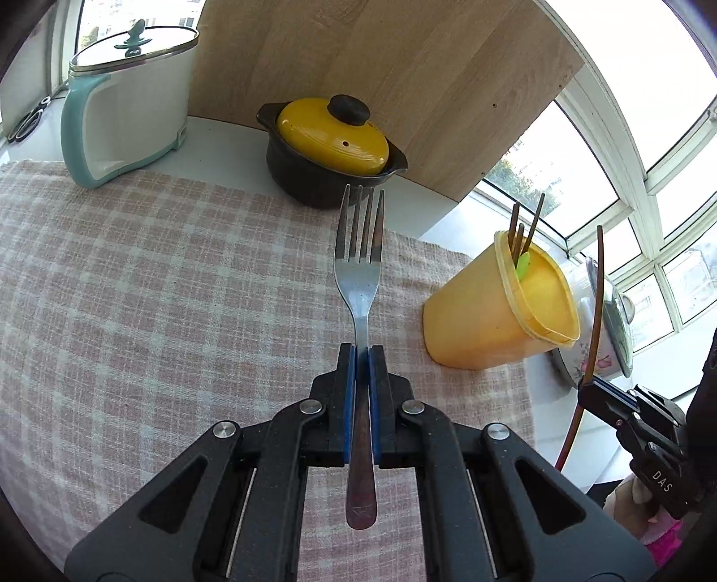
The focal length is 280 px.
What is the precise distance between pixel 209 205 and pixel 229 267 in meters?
0.08

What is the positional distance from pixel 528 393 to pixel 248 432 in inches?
17.00

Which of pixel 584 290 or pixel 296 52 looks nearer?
pixel 296 52

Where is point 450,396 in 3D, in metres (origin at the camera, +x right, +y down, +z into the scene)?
(0.106, 0.132, 0.291)

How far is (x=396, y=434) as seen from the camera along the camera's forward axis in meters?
0.07

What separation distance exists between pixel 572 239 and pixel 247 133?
1.06 m

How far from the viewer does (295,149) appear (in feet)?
0.86

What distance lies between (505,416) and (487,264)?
234mm

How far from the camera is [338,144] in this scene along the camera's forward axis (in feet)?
0.87

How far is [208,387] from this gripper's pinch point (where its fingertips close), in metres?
0.14

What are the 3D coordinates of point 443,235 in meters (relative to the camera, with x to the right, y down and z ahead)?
(0.140, -0.080, 0.441)

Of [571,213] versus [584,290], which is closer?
[584,290]

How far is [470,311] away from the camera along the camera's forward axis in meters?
0.25

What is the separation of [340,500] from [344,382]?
184mm

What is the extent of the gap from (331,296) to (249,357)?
0.347 feet

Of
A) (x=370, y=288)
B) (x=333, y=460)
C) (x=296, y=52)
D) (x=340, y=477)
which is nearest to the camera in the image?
(x=333, y=460)

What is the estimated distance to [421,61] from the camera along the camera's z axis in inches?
11.35

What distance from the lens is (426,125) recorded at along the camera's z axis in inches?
15.05

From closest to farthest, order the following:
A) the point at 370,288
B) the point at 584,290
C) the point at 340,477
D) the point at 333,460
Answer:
the point at 333,460, the point at 370,288, the point at 340,477, the point at 584,290

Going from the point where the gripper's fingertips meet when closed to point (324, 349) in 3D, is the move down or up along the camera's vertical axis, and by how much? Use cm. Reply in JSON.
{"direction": "down", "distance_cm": 2.8}

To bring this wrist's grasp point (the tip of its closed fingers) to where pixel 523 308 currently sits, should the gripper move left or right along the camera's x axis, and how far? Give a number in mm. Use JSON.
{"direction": "right", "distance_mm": 131}

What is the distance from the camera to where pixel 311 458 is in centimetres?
6.4

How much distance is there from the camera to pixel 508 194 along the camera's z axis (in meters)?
0.65

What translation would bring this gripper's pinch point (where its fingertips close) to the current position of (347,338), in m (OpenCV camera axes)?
(-0.012, 0.019, 0.139)

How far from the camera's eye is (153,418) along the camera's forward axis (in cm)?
15.3

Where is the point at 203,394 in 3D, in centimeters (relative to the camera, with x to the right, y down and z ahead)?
(-12.5, 8.9, 18.4)

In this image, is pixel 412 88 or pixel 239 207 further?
pixel 412 88
